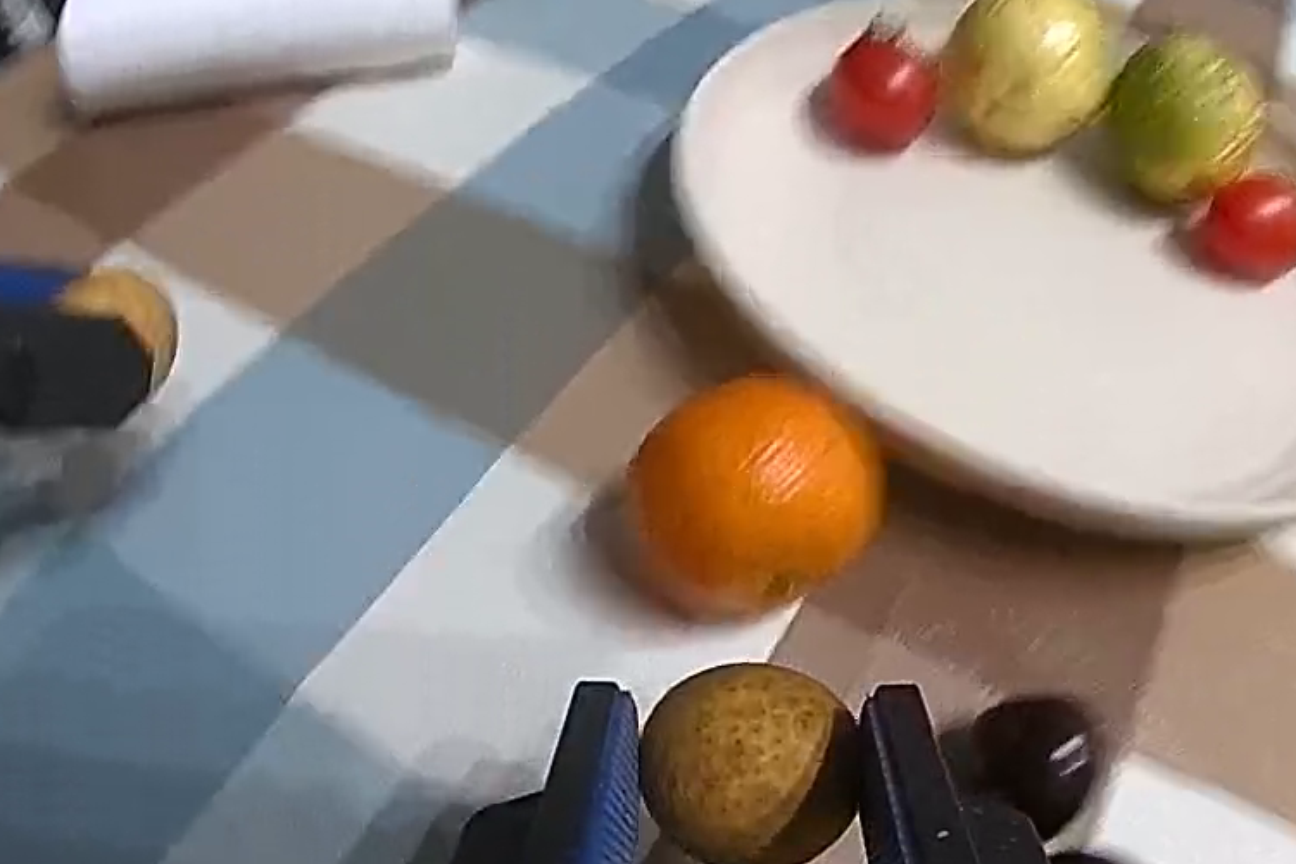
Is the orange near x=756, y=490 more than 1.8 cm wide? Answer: Yes
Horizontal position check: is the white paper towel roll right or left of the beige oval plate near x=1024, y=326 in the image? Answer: Left
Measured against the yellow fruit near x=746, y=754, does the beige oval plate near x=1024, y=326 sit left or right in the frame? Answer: Right
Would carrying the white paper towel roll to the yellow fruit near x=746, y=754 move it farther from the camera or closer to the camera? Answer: Closer
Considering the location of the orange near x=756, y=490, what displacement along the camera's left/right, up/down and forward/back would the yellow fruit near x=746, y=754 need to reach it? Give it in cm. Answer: 0.2 cm right, 2.9 cm up, 4.2 cm forward
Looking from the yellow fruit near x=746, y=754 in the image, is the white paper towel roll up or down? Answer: Up
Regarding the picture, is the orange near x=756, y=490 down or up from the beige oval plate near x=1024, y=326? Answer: Down
